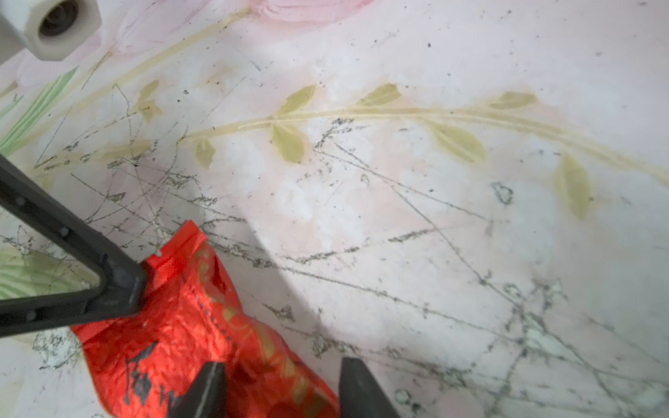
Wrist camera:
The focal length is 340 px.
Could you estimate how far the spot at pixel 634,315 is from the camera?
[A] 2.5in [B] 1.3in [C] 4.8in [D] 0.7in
[C]
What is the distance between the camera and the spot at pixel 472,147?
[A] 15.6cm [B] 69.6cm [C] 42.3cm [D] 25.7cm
[A]
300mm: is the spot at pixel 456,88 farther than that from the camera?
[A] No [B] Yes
[A]
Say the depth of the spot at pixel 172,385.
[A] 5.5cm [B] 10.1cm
[B]
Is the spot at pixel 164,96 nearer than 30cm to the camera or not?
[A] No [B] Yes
[B]
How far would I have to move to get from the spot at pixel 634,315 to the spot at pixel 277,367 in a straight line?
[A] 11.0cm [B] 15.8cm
[A]
